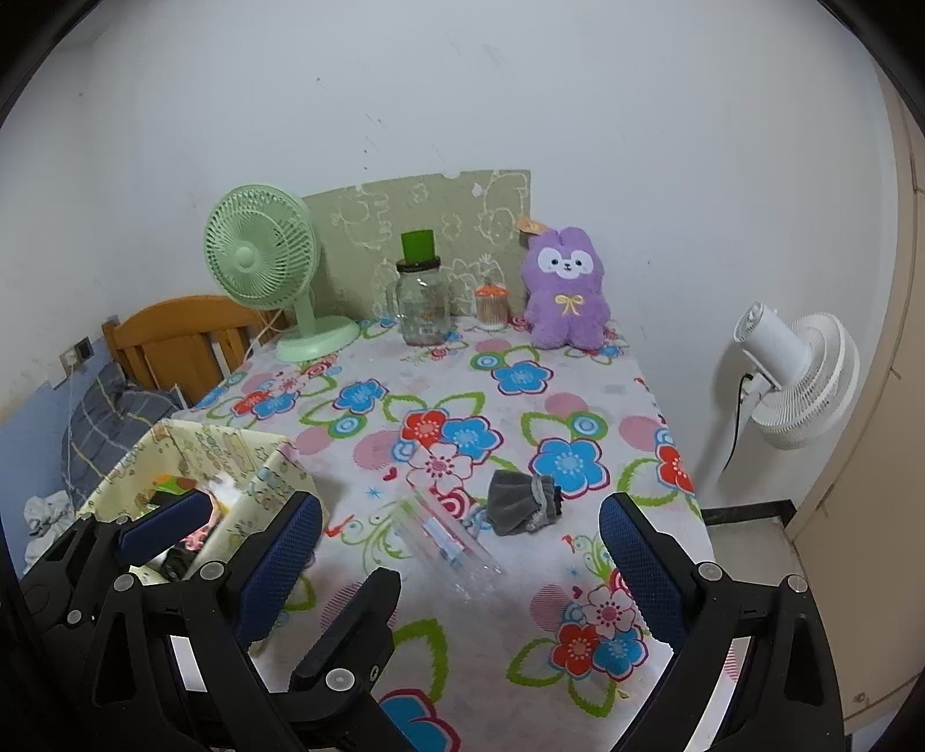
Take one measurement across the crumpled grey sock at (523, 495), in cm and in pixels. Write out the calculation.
True span ≈ 4.9 cm
Edges: (523, 472), (523, 533)
Apparent span = 533 − 472 = 61 px
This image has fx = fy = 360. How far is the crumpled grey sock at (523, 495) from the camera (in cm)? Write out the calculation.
Distance = focal length × true span ÷ apparent span = 360 × 4.9 ÷ 61 = 28.9 cm
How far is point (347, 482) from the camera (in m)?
0.34
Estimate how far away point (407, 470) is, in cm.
35.1
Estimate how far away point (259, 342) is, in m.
0.76
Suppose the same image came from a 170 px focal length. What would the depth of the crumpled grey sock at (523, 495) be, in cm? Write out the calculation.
Distance = focal length × true span ÷ apparent span = 170 × 4.9 ÷ 61 = 13.7 cm
